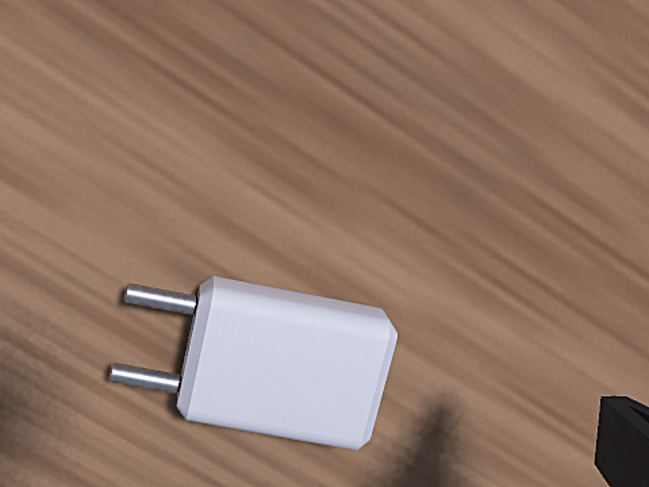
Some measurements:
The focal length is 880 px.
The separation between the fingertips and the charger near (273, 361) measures 3.9 cm.
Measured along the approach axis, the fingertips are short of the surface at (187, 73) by 5.6 cm.
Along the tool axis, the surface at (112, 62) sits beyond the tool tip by 5.6 cm.
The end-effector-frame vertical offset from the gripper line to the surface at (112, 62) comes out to 5.9 cm up.
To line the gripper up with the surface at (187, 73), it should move 1.9 cm to the left and 5.7 cm up.
